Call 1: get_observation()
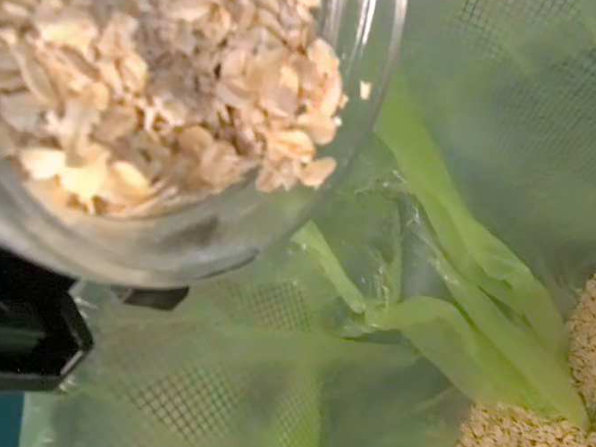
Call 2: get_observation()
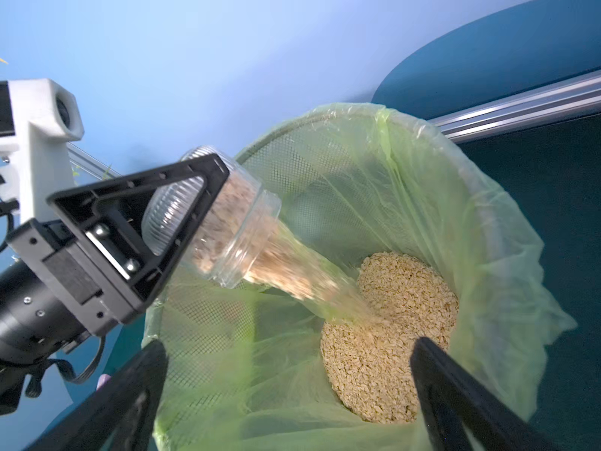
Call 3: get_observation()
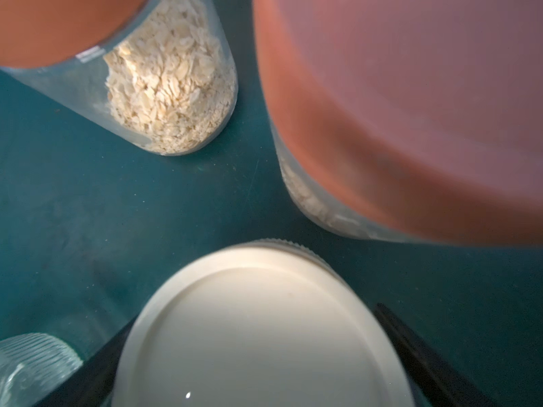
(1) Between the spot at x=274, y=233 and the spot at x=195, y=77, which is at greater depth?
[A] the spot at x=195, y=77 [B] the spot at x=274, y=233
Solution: [B]
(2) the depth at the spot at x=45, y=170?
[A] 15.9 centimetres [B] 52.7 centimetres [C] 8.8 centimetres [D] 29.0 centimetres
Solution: [A]
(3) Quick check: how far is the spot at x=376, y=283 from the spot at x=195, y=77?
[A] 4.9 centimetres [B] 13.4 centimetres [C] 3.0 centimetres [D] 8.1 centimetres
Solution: [B]
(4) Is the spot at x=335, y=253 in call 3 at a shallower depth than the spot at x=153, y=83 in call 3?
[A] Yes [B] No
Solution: [B]
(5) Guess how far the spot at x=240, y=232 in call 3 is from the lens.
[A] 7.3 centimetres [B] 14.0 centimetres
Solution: [B]
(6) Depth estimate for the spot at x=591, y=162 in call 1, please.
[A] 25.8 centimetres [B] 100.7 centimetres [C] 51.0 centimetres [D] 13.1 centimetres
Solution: [A]
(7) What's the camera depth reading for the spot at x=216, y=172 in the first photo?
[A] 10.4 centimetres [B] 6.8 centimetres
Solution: [A]
